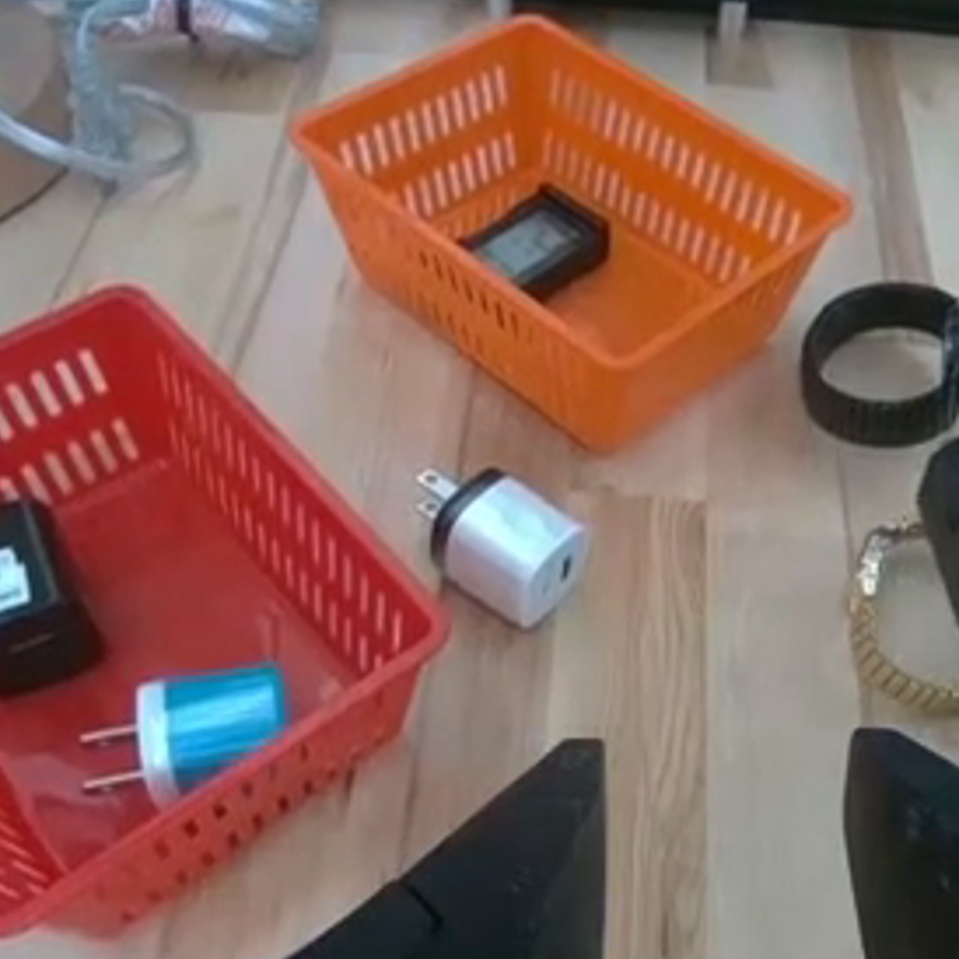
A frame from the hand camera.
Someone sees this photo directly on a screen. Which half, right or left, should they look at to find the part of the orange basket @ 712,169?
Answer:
right
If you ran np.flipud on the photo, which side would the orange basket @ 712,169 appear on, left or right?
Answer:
right
